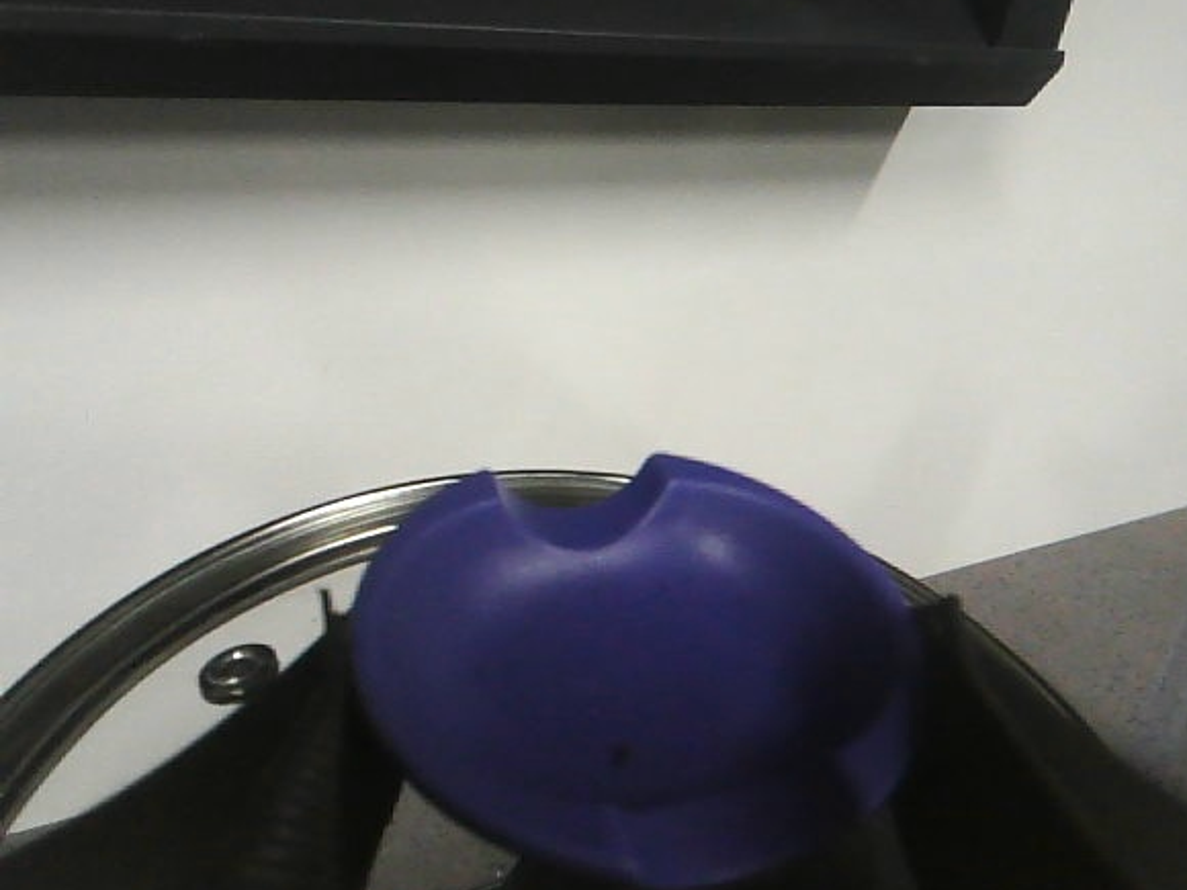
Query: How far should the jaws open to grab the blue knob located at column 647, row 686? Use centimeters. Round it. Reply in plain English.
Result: The breadth of the blue knob located at column 647, row 686 is about 6cm.
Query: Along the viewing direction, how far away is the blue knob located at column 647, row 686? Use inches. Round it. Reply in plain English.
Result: The estimated depth of the blue knob located at column 647, row 686 from the camera is 4in.
